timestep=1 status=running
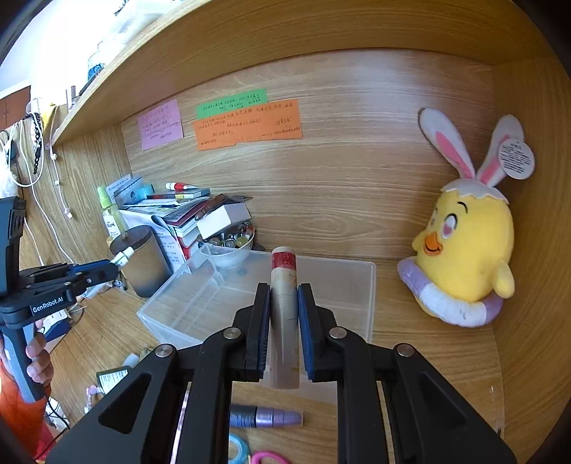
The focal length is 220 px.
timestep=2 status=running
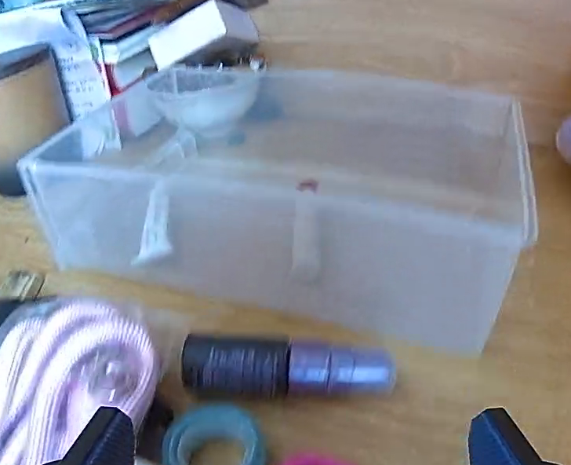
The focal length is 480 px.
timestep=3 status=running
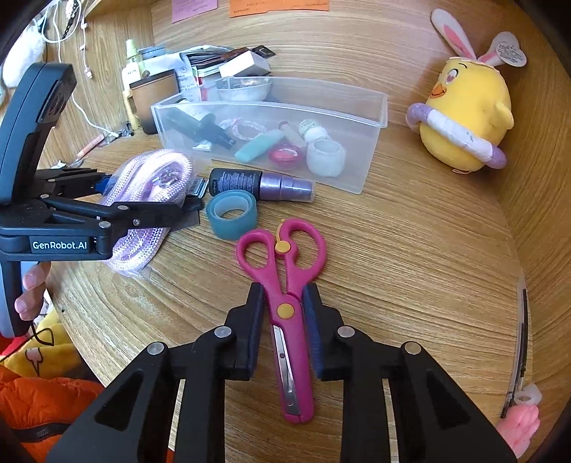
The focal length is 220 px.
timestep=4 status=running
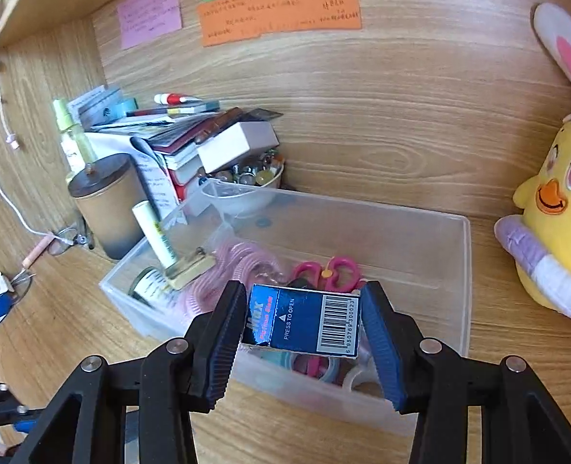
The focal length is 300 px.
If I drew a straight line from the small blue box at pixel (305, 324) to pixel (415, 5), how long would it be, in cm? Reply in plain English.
About 29.4cm, straight-line.
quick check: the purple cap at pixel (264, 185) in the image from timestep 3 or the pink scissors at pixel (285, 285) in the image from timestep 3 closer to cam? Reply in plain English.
The pink scissors, by the look of it.
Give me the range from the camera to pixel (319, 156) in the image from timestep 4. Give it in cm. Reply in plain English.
Roughly 36.7cm.
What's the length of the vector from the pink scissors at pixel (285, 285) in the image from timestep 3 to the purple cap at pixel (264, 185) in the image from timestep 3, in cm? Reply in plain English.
About 8.3cm, straight-line.
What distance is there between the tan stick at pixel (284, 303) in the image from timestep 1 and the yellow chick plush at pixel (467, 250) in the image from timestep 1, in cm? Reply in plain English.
Approximately 20.2cm.
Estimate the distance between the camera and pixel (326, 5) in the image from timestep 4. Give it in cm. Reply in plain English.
Around 24.3cm.
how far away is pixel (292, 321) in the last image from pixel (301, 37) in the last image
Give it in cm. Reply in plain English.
Best guess: 29.9cm.
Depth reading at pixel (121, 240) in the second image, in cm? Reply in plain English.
The depth is 25.3cm.
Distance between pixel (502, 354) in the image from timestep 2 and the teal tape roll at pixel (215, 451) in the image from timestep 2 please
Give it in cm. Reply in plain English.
That's roughly 14.0cm.
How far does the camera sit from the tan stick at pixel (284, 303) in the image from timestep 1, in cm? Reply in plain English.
Its depth is about 11.1cm.
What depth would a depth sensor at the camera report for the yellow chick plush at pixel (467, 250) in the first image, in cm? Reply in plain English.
About 16.8cm from the camera.
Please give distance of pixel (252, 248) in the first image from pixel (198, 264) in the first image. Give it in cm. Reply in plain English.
It's about 13.6cm.
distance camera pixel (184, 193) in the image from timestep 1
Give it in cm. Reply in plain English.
Looks like 39.4cm.
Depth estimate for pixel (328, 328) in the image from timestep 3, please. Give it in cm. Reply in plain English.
Approximately 7.9cm.
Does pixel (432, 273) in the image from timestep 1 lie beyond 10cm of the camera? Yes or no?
yes
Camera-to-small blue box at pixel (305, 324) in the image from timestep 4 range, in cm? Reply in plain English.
Approximately 11.5cm.
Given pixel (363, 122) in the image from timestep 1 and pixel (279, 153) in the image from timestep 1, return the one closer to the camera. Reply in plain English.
That's pixel (363, 122) in the image from timestep 1.
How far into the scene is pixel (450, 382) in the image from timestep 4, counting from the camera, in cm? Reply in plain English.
Close to 6.0cm.
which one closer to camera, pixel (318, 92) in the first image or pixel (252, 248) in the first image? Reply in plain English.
That would be pixel (318, 92) in the first image.
